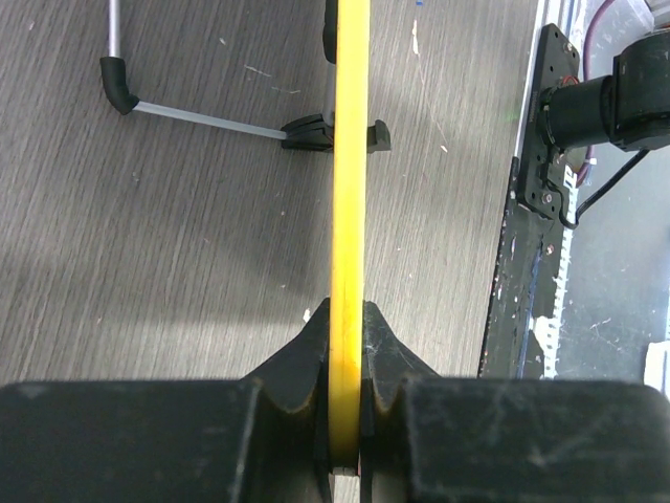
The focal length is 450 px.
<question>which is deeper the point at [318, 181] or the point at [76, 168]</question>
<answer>the point at [318, 181]</answer>
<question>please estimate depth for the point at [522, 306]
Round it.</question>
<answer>~44 centimetres</answer>
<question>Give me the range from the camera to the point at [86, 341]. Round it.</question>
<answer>~22 centimetres</answer>
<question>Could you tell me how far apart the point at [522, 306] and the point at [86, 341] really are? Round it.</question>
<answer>~38 centimetres</answer>
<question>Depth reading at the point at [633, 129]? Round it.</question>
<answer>~37 centimetres</answer>
